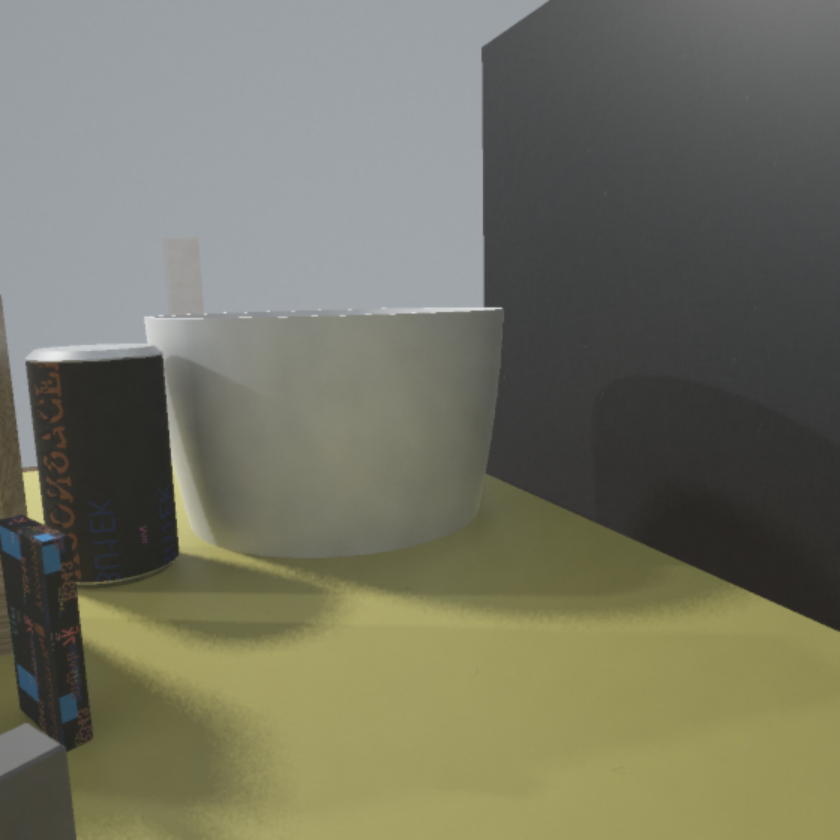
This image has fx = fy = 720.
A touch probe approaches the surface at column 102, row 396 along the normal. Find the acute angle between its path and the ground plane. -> ~0°
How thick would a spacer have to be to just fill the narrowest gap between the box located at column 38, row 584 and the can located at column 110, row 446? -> ~10cm
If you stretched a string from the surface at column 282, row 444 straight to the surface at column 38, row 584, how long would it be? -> ~17cm
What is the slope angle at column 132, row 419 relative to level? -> ~90°
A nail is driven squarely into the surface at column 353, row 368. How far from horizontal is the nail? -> ~5°
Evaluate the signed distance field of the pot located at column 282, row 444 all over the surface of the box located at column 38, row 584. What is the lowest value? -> ~14cm
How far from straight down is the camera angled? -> ~80°
